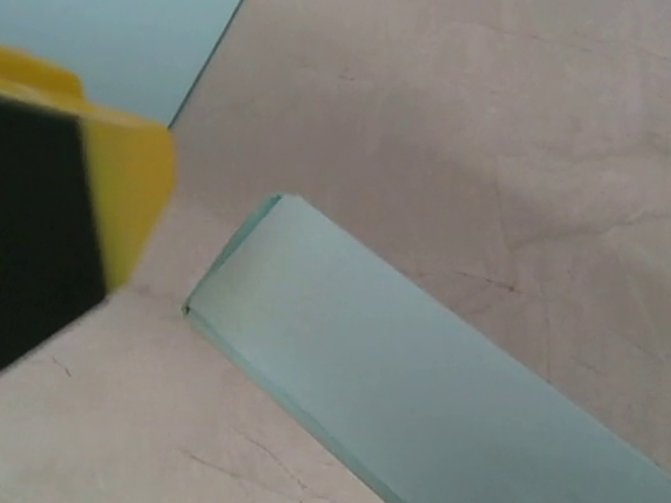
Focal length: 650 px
<question>Of the two, point (572, 380) and point (447, 25), which one is farther back? Return JSON.</question>
<answer>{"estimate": "point (447, 25)"}</answer>
<question>Please verify whether the lens is less than 13 cm from point (319, 203). Return JSON.</question>
<answer>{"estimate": false}</answer>
<question>Is point (334, 502) set back farther from the camera than point (426, 347)? Return JSON.</question>
<answer>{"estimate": true}</answer>
<question>What distance separates point (525, 304) from the camera (cm)? Return JSON.</question>
<answer>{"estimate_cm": 24.7}</answer>
<question>Point (495, 80) — depth (cm)? Return JSON.</question>
<answer>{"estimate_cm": 28.5}</answer>
